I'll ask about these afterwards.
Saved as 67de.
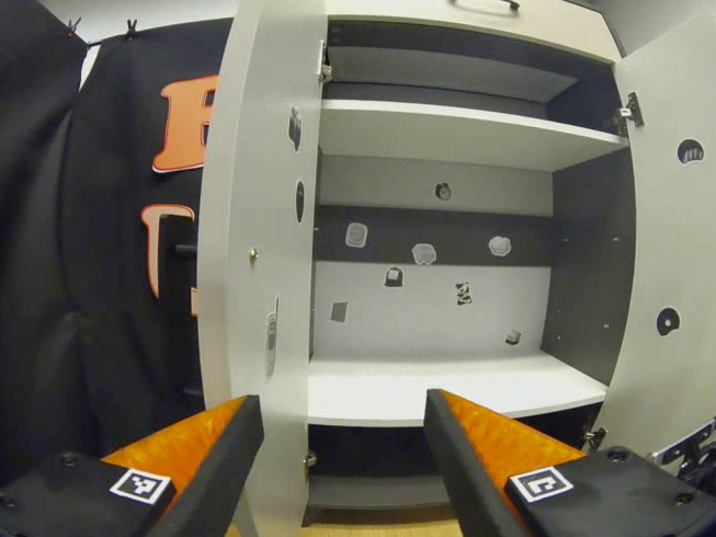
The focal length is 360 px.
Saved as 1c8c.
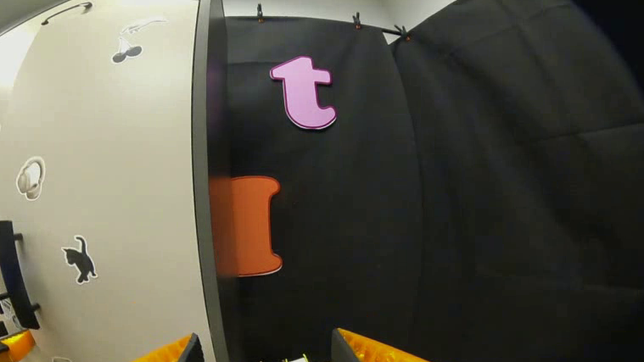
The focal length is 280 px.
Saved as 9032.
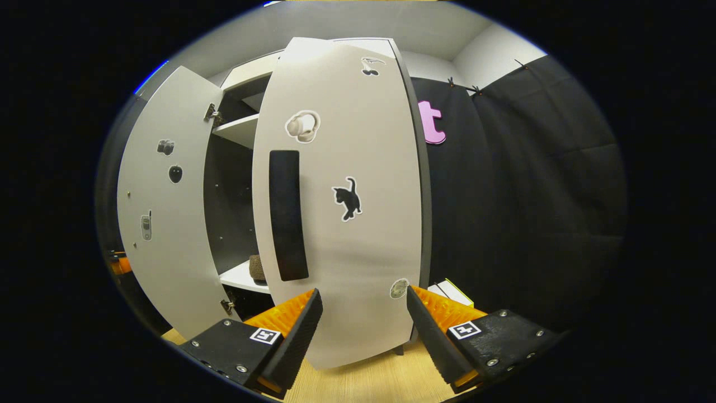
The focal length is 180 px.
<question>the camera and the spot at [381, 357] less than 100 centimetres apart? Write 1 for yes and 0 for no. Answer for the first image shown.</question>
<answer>1</answer>
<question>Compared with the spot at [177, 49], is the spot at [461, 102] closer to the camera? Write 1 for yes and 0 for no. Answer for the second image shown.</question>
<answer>0</answer>
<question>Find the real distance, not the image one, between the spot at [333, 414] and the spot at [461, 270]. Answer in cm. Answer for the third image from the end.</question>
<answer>38.9 centimetres</answer>
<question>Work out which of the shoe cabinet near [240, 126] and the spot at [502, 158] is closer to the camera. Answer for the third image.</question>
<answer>the shoe cabinet near [240, 126]</answer>
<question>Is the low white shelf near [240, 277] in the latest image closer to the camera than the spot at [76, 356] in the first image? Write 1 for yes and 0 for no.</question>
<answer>1</answer>
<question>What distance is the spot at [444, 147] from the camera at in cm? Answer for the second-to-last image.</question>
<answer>88.2 centimetres</answer>
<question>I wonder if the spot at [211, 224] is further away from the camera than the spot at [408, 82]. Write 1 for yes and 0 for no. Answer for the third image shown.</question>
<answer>1</answer>
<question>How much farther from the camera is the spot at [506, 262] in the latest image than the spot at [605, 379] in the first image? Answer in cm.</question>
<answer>26.6 centimetres</answer>
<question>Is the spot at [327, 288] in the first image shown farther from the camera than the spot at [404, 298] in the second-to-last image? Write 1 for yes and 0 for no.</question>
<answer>0</answer>
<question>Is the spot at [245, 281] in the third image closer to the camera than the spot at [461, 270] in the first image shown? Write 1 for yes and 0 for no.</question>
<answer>1</answer>
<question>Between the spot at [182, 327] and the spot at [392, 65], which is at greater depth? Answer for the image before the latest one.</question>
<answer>the spot at [392, 65]</answer>
